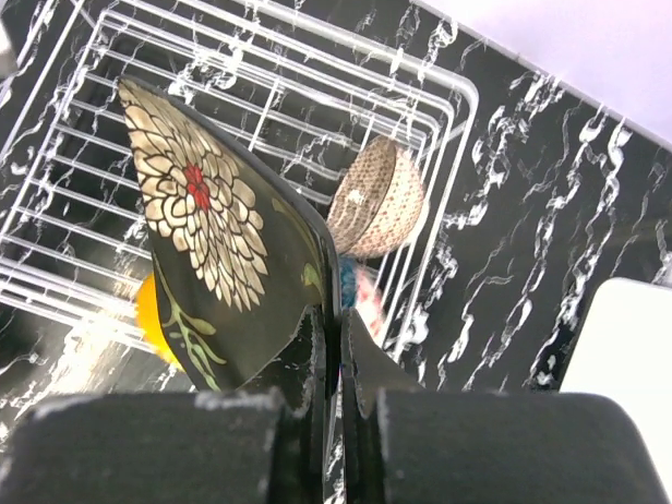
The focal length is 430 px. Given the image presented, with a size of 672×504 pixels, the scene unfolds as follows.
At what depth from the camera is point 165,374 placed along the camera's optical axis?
16.87 inches

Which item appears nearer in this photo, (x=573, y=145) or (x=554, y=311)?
(x=554, y=311)

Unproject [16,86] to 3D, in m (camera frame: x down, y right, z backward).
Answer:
(-0.172, -0.333, -0.446)

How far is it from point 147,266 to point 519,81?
1.592ft

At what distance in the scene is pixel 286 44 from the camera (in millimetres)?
491

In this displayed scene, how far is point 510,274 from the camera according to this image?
1.612 feet

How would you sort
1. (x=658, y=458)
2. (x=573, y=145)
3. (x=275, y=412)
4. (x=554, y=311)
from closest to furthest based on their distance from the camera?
(x=275, y=412) → (x=658, y=458) → (x=554, y=311) → (x=573, y=145)

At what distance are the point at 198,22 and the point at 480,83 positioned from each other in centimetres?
33.7

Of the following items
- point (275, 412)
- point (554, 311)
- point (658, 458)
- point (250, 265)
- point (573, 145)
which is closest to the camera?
point (275, 412)

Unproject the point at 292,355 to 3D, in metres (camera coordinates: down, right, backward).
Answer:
(0.023, -0.010, -0.096)

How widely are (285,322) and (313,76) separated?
0.393m

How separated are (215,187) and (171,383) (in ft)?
1.034

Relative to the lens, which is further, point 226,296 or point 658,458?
point 658,458

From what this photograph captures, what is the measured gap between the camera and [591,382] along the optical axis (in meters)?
0.444

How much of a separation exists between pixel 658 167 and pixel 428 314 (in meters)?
0.362

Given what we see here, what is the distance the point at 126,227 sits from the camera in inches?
17.40

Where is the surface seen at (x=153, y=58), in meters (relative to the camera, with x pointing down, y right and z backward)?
(-0.212, -0.200, -0.469)

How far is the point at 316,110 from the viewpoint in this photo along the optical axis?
19.12 inches

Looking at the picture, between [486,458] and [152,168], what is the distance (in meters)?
0.213

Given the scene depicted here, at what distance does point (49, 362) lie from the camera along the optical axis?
0.416m

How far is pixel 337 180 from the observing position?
1.568ft

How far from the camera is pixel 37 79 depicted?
45.0 cm

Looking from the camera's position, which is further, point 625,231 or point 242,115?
point 625,231
